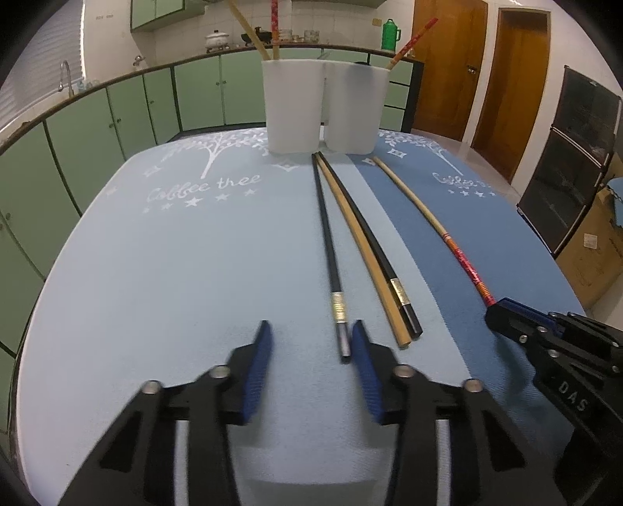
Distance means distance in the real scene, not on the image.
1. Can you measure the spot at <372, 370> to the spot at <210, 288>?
110 mm
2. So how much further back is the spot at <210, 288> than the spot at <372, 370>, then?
62 mm
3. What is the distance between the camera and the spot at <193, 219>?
187 mm
